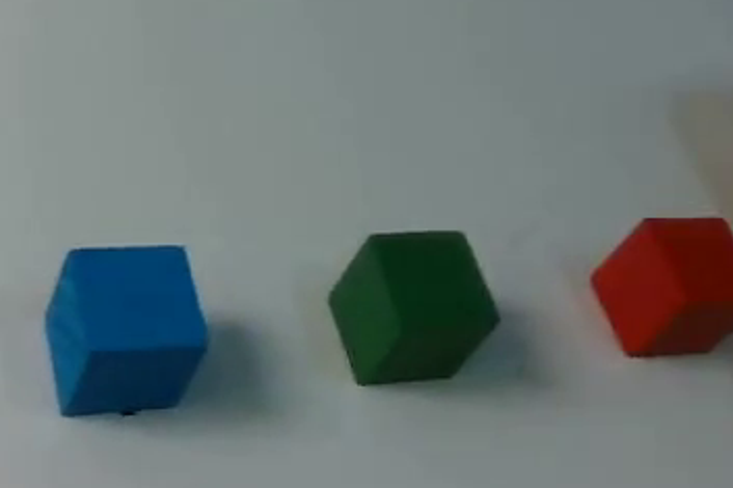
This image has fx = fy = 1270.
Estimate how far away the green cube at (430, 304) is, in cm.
57.9
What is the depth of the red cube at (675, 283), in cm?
64.8
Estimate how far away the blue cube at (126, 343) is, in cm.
52.7
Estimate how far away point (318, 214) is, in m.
0.625
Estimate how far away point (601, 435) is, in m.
0.588
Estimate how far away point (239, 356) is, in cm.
55.9
